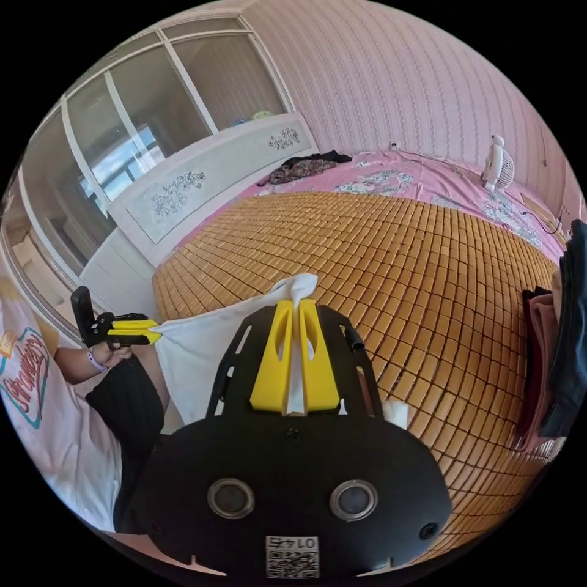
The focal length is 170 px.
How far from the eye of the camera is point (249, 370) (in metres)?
0.069

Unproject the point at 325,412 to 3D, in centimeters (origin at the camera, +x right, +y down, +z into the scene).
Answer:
(1.2, 4.3, 5.5)

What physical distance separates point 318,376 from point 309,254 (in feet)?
1.240

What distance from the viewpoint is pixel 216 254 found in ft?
1.965

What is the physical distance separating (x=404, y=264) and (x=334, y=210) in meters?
0.325

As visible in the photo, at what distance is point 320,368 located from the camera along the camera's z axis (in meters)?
0.070

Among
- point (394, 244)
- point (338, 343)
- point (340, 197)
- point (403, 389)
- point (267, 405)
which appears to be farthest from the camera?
point (340, 197)

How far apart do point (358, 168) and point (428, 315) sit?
0.975m

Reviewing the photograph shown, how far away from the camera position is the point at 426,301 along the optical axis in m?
0.244

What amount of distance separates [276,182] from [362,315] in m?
1.092

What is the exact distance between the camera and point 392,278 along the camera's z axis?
297mm

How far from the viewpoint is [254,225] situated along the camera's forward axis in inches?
25.19

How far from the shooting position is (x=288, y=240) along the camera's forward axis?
0.484 metres

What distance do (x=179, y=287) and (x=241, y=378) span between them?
642mm

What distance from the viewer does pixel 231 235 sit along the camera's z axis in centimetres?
66.8

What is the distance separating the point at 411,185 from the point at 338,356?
0.787 meters

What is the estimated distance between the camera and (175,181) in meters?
0.781

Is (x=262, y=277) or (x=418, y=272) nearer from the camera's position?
(x=418, y=272)

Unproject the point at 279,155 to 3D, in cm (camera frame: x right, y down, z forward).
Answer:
(-12.3, -123.8, 117.5)

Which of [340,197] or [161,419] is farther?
[340,197]

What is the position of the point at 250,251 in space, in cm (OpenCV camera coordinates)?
(-13.8, -14.9, 51.8)

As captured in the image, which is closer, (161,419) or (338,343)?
(338,343)

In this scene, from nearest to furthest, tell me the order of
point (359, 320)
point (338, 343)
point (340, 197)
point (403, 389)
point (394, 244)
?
point (338, 343) → point (403, 389) → point (359, 320) → point (394, 244) → point (340, 197)
